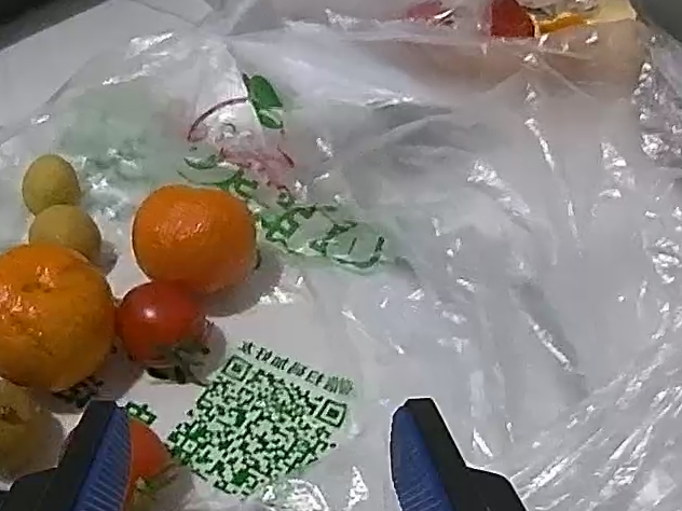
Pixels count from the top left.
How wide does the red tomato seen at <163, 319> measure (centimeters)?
2.6cm.

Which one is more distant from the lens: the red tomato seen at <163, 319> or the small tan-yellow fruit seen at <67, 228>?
The small tan-yellow fruit.

